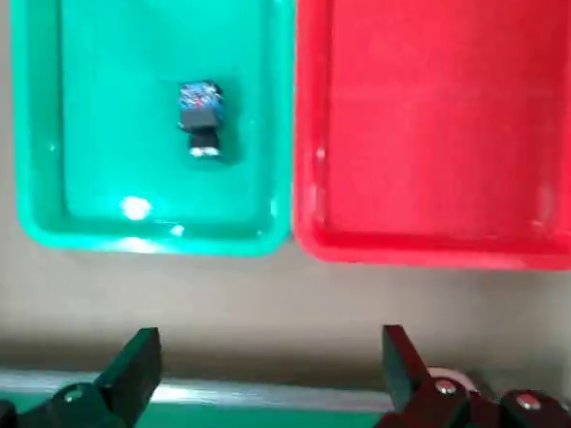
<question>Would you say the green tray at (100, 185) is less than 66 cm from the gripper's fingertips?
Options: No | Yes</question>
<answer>Yes</answer>
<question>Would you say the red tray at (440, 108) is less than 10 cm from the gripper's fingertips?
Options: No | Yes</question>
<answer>No</answer>
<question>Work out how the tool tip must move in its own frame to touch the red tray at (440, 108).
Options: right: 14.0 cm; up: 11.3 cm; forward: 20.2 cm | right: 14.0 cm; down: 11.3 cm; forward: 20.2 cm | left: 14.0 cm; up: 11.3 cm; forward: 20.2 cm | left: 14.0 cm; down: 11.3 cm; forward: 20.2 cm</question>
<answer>right: 14.0 cm; up: 11.3 cm; forward: 20.2 cm</answer>
